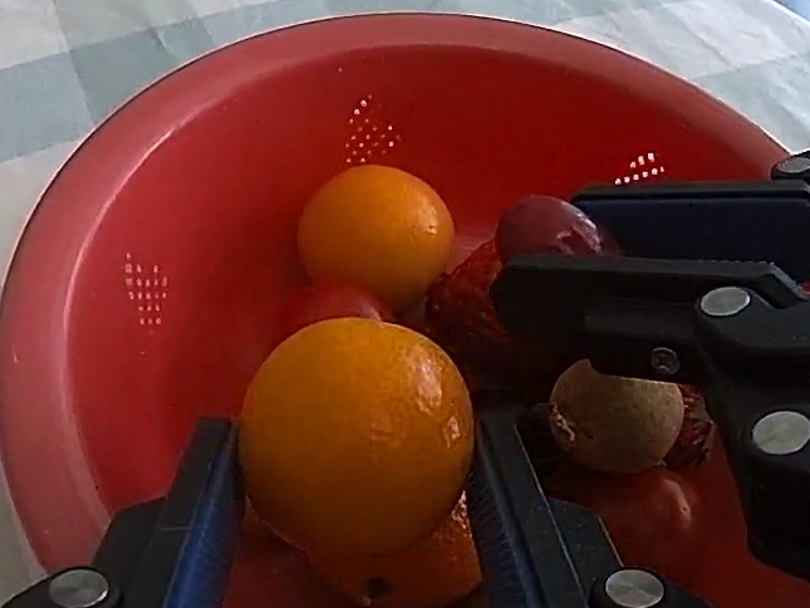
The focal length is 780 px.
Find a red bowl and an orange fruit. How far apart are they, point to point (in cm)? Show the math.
Red bowl: at (157, 264), depth ≈ 17.2 cm
Orange fruit: at (359, 417), depth ≈ 10.3 cm
Gap in the image plane ≈ 4.9 cm
Depth gap = 17.2 - 10.3 = 6.9 cm
Total distance = √(gap in the image plane² + depth gap²) = √(4.9² + 6.9²) = 8.5 cm
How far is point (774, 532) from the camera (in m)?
0.07
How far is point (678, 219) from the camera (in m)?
0.14
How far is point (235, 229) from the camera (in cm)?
19.3
